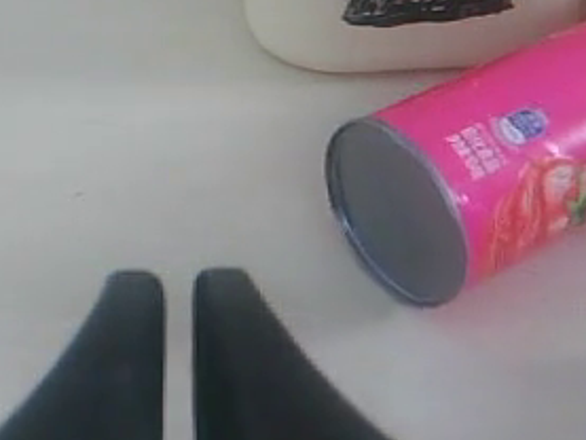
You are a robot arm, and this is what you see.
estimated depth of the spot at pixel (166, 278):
39.1 cm
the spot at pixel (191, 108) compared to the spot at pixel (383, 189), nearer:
the spot at pixel (383, 189)
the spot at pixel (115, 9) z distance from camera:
54.2 cm
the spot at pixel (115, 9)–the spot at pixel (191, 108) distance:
10.3 cm
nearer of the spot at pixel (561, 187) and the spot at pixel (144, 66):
the spot at pixel (561, 187)
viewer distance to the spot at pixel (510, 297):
39.3 cm
